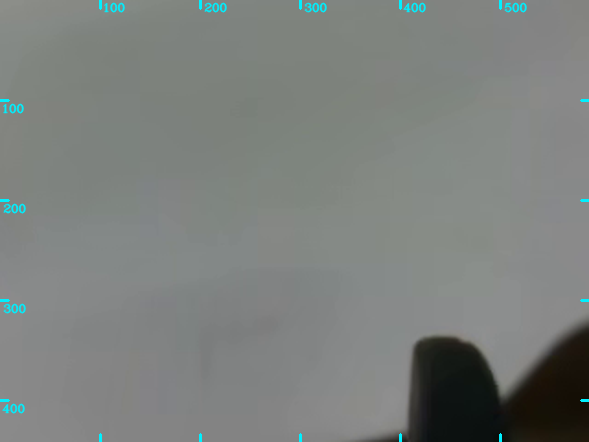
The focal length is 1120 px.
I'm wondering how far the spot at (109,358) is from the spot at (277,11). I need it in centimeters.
14.8

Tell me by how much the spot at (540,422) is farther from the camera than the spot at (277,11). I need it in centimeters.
85.9

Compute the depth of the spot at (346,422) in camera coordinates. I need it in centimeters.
40.7

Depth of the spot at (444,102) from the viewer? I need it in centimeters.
43.3

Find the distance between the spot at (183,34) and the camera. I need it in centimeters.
43.8

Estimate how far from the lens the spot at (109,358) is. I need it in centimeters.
41.1

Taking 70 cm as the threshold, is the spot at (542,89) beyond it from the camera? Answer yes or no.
No

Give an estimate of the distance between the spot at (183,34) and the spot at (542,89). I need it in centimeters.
14.1

